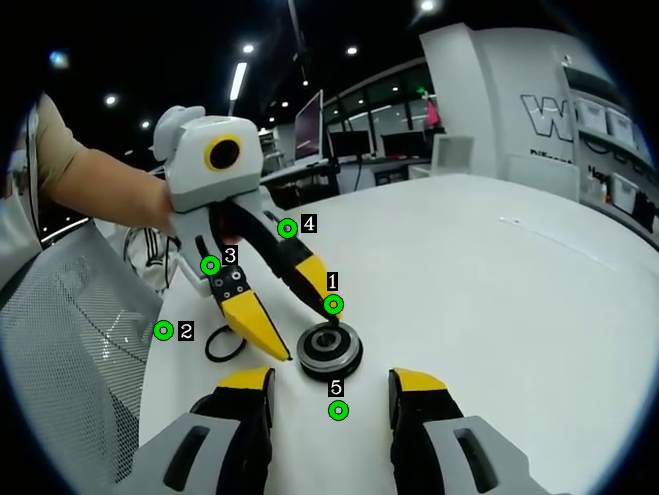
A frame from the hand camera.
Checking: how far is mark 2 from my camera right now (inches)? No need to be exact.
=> Measured from the camera, mark 2 is 8 in away.
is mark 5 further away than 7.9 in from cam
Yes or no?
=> No.
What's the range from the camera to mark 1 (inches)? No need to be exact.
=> Mark 1 is at a depth of 6 in.
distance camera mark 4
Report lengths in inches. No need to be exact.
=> In camera coordinates, mark 4 has a depth of 6 in.
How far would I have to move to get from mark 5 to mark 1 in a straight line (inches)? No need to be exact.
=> From mark 5 to mark 1 it is 3 in.
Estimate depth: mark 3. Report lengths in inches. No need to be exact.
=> Mark 3 lies at roughly 5 in from the camera.
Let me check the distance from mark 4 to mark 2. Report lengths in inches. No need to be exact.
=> In the real scene, mark 4 and mark 2 are separated by 8 in, point to point.
